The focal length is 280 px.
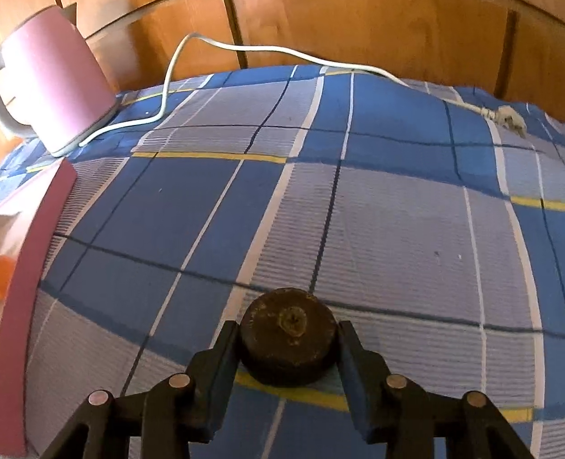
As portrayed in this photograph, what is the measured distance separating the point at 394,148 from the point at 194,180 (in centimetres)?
16.2

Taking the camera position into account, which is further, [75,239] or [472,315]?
[75,239]

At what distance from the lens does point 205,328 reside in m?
0.133

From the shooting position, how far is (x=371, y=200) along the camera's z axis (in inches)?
6.89

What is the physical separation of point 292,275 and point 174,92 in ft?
1.149

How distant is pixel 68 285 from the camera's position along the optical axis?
0.523ft

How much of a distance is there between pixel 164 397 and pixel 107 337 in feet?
0.338

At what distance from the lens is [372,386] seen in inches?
2.63

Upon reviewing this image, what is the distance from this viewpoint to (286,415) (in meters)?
0.100

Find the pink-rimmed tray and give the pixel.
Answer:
[21, 299]

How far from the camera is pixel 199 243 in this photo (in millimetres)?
170

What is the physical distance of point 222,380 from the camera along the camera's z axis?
7.7cm

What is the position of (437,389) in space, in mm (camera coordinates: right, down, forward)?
(70, 71, 97)

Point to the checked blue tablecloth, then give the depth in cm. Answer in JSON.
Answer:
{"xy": [406, 232], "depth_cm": 15.5}

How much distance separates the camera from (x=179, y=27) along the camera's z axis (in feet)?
1.122

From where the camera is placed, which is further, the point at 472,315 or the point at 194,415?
the point at 472,315

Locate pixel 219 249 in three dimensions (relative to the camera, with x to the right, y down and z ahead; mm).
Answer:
(-38, 12, 166)

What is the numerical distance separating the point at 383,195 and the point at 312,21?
29.3 centimetres

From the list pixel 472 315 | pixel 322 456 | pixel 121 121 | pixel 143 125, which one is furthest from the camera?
pixel 121 121
